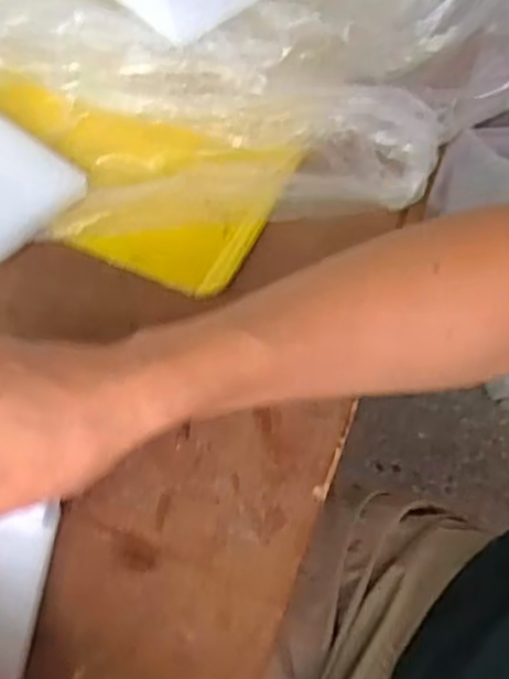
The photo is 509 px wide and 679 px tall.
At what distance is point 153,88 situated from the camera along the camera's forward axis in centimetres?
49.0

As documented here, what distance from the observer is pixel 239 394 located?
1.110ft

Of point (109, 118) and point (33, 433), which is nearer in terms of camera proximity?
point (33, 433)

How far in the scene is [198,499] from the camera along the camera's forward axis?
1.316 feet

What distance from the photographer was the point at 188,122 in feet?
1.63

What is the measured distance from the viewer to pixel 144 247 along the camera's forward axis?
1.586 ft

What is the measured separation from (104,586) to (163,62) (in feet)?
1.06

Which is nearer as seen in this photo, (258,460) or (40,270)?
(258,460)

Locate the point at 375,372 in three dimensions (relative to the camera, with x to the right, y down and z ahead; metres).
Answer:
(0.055, 0.017, 0.366)

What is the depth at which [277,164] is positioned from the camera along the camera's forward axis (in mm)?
500

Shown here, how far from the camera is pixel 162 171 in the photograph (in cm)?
50.6

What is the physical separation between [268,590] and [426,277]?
0.572ft

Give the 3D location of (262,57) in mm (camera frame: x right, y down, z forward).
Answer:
(1, -170, 478)

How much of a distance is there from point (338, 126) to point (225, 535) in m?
0.28

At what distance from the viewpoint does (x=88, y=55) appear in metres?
0.48

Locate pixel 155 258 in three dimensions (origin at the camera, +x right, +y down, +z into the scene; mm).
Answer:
(-67, -51, 486)

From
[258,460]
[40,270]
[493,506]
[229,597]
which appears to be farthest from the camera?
[493,506]

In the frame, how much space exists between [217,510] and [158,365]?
0.381 feet

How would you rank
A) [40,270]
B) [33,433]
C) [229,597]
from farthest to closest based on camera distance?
[40,270]
[229,597]
[33,433]

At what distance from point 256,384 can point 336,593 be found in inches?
10.57

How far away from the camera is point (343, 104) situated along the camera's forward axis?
0.50m

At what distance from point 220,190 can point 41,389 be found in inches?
8.92
